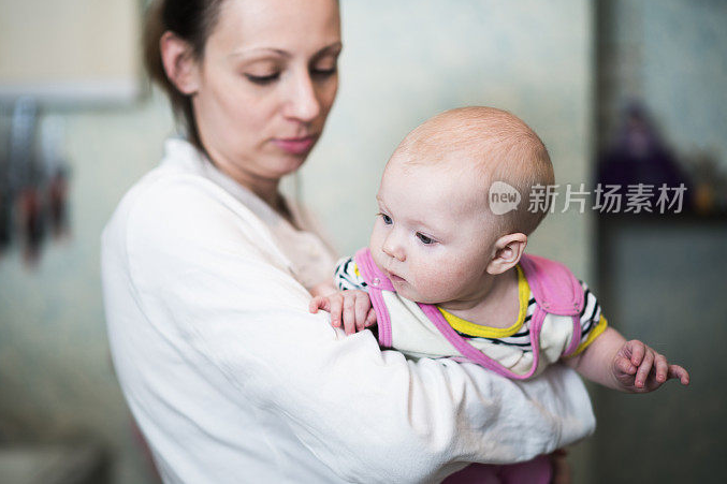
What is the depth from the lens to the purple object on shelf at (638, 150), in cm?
106.4
